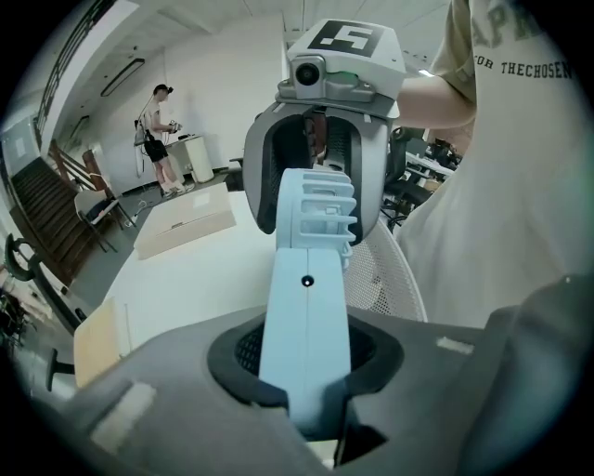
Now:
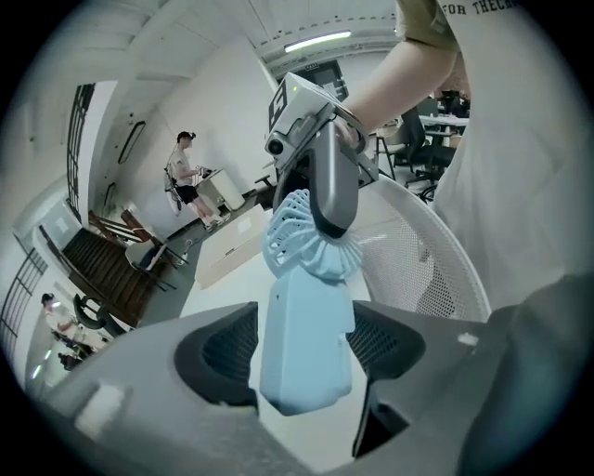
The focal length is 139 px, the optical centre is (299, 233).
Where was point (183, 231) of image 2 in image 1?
[140, 190]
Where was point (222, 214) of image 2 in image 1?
[185, 183]
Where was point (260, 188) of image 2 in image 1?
[233, 168]
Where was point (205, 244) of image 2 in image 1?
[154, 210]
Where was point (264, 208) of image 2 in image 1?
[229, 189]
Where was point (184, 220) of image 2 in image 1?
[144, 179]
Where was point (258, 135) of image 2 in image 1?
[250, 114]
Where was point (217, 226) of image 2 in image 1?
[176, 194]
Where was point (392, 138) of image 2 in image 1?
hidden
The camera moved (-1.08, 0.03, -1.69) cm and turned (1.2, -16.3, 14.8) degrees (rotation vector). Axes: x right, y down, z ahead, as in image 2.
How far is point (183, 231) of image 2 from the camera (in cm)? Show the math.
In image 1: (140, 190)
Lens distortion: too large to triangulate
Estimated depth ≈ 321.0 cm
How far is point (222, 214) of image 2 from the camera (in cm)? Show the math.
In image 1: (185, 183)
Lens distortion: too large to triangulate
Estimated depth ≈ 246.2 cm
